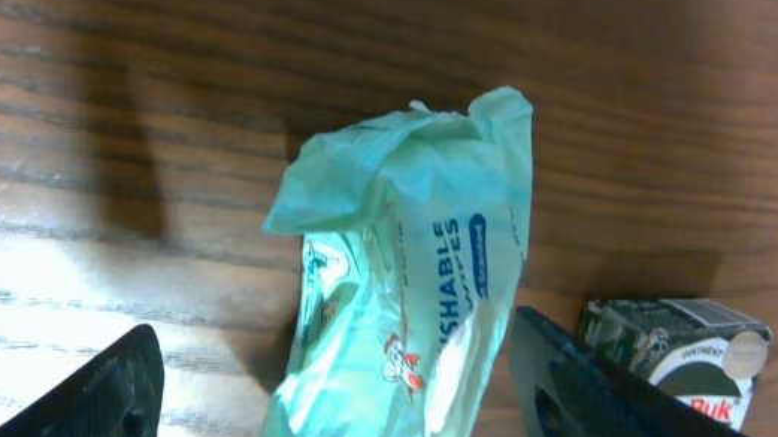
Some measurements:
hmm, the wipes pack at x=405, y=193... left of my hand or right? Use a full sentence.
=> With respect to the fingers, the wipes pack at x=405, y=193 is located on the right.
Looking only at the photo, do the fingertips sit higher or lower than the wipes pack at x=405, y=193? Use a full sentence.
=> The fingertips are lower in the photo.
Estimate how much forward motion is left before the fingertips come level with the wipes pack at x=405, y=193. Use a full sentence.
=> For the fingertips to be even with the wipes pack at x=405, y=193, the arm must advance 1.5 centimetres.
